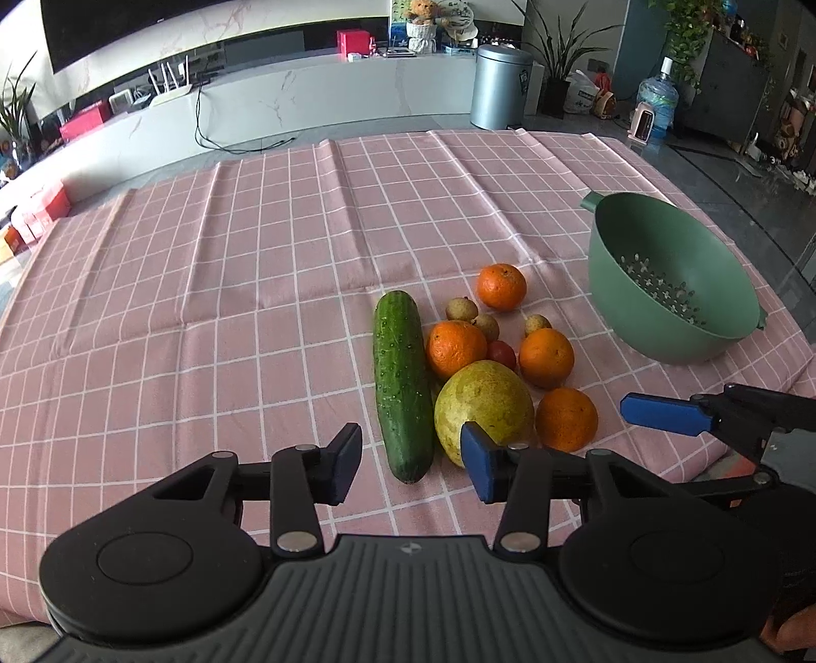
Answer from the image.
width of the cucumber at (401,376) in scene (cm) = 3.6
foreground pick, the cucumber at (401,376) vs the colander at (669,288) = cucumber
